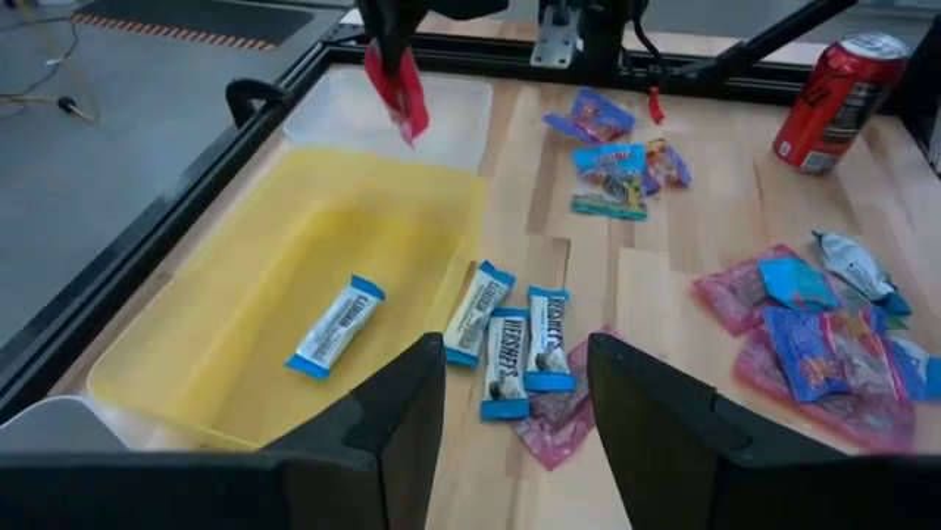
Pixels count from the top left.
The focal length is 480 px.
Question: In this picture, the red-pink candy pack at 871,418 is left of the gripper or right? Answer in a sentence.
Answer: To reach the red-pink candy pack at 871,418, the hand has to go right.

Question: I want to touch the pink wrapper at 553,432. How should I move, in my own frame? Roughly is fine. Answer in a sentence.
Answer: Using the gripper's own axes, the move from the fingertips to the pink wrapper at 553,432 is 4 cm right, 15 cm down and 16 cm forward.

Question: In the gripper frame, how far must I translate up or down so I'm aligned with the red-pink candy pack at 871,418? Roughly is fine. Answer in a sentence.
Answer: To bring the jaws onto the red-pink candy pack at 871,418 vertically in the wrist view, the gripper should travel 15 cm down.

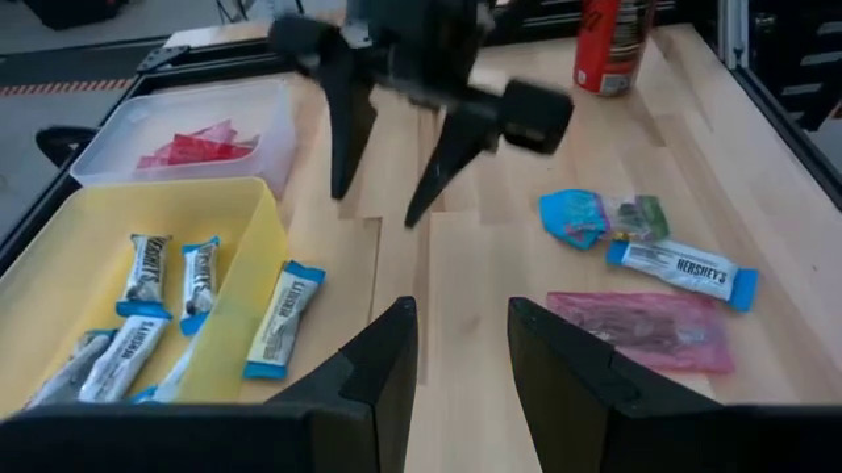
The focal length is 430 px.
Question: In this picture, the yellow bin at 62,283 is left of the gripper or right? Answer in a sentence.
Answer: To reach the yellow bin, the hand has to go left.

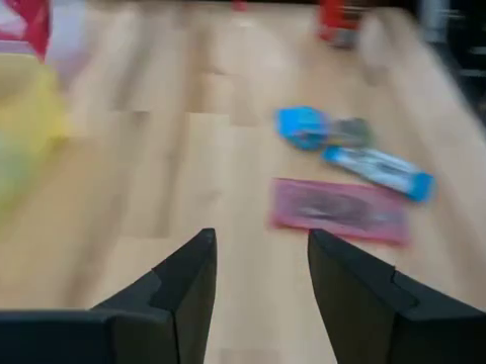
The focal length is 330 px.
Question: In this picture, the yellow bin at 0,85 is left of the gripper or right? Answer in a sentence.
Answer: To reach the yellow bin, the hand has to go left.

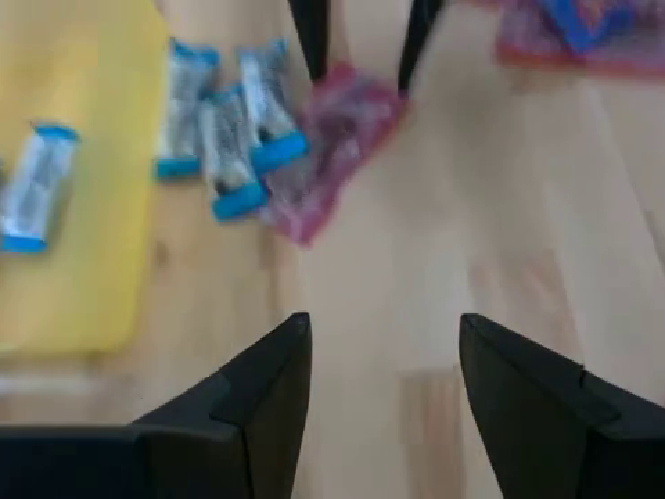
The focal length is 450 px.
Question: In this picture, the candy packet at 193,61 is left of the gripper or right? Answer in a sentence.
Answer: To reach the candy packet at 193,61, the hand has to go left.

